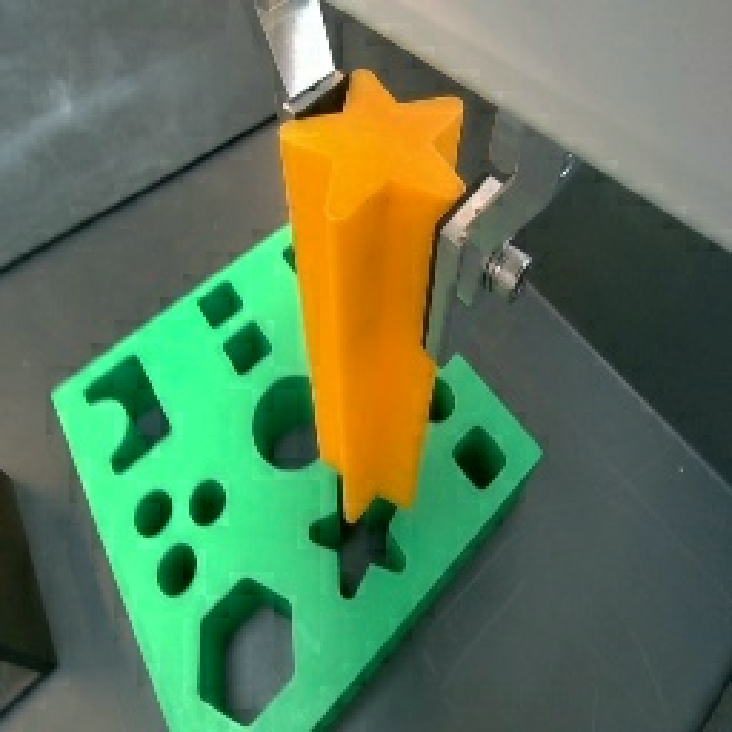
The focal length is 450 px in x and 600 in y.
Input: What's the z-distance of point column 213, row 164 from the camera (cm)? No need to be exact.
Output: 48 cm
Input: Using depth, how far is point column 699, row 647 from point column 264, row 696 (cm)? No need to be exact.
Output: 26 cm
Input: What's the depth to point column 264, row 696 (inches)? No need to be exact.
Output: 10 in
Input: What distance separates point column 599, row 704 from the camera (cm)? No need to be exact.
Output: 26 cm
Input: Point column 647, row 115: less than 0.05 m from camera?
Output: No
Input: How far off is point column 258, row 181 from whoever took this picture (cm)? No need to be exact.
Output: 47 cm
